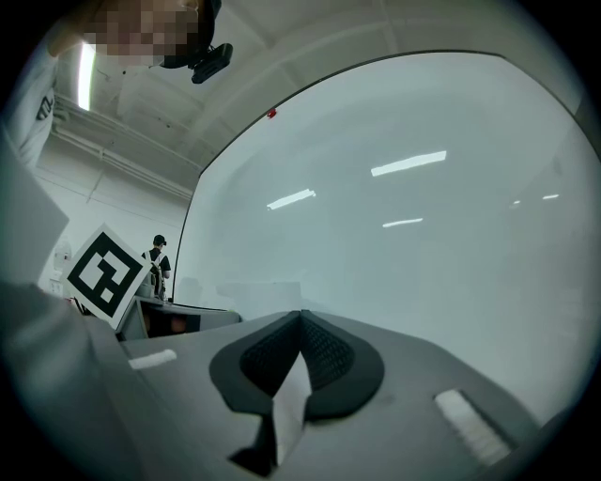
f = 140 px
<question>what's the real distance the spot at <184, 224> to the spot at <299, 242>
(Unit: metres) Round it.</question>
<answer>~0.57 m</answer>
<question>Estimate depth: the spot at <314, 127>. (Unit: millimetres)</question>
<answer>~194 mm</answer>
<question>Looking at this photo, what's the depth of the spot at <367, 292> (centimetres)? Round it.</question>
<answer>~11 cm</answer>
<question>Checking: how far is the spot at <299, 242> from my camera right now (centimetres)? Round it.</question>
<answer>~16 cm</answer>
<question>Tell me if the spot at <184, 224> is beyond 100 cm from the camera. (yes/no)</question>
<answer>No</answer>
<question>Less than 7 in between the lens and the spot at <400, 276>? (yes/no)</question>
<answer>Yes</answer>
